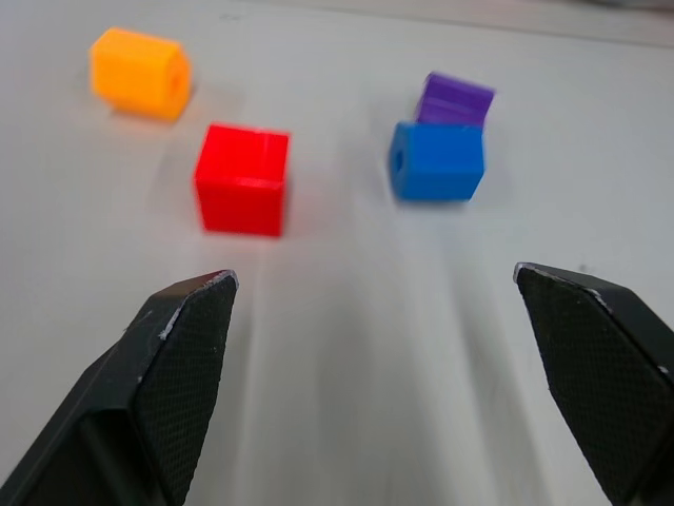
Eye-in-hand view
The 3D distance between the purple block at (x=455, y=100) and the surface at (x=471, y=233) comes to 6.3 cm.
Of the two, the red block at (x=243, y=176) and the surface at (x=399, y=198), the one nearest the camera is the red block at (x=243, y=176).
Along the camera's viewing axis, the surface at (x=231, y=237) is 15.2 cm out.
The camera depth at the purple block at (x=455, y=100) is 18.7 cm.
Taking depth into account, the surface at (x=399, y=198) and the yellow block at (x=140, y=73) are 11.7 cm apart.
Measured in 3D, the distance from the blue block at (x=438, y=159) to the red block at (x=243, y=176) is 7.6 cm.
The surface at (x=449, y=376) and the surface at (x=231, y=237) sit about 9.0 cm from each other.
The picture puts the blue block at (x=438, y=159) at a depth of 16.2 cm.
